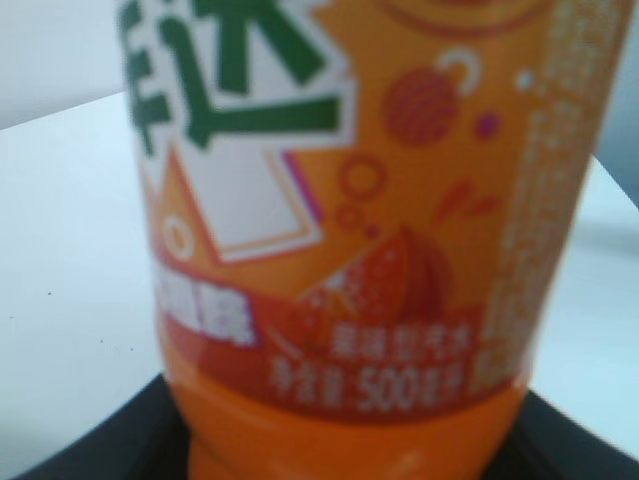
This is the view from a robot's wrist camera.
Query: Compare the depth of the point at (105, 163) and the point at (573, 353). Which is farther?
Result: The point at (105, 163)
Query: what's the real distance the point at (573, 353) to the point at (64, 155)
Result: ~19.5 in
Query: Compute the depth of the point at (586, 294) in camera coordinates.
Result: ~15.1 in
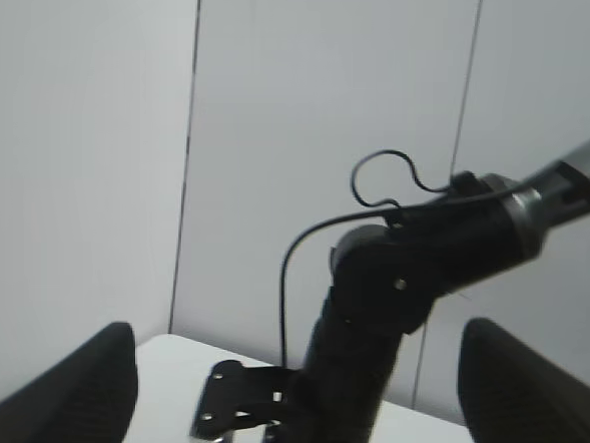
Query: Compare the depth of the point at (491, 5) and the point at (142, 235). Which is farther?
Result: The point at (142, 235)
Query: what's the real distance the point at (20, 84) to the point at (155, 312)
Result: ~15.9 in
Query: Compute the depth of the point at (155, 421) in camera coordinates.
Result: ~23.5 in
